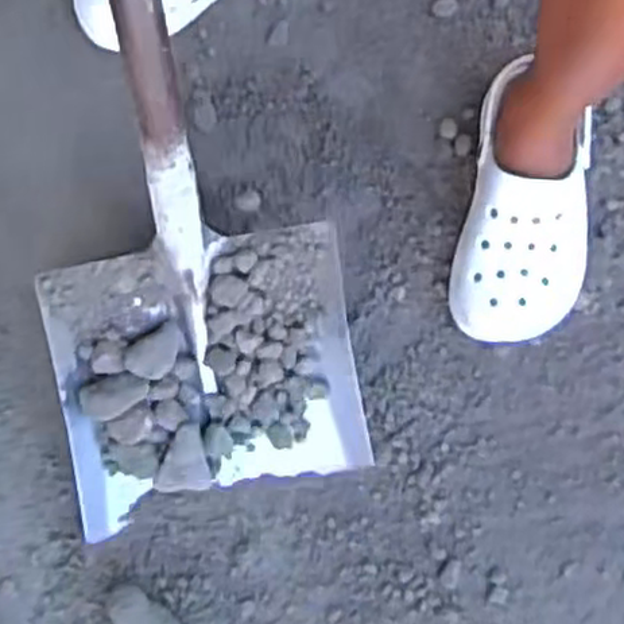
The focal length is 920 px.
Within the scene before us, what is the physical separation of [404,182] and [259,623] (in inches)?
15.47

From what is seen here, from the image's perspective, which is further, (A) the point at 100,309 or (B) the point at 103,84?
(B) the point at 103,84

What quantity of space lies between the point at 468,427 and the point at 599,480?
4.82 inches

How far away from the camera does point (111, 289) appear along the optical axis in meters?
0.70

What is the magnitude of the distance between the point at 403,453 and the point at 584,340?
0.628 ft

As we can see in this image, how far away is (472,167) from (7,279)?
1.376 feet

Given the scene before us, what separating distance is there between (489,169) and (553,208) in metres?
0.06

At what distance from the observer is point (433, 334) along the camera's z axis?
80.7 centimetres

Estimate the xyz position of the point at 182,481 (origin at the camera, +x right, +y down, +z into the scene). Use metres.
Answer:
(-0.104, 0.136, 0.747)

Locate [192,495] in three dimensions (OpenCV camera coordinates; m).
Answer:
(-0.097, 0.148, 0.753)

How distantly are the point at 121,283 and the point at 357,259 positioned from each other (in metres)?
0.22

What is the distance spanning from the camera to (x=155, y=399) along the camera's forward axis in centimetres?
73.2

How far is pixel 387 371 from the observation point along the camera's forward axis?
2.611ft

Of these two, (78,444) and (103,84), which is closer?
(78,444)

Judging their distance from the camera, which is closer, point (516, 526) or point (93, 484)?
point (93, 484)

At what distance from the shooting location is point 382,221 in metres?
0.82

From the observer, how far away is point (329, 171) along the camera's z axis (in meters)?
0.82

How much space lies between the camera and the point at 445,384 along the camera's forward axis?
80.3 cm

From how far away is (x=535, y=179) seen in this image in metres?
0.76

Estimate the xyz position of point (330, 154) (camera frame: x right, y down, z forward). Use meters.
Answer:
(0.017, -0.142, 0.828)

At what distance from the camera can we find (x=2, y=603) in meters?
0.73
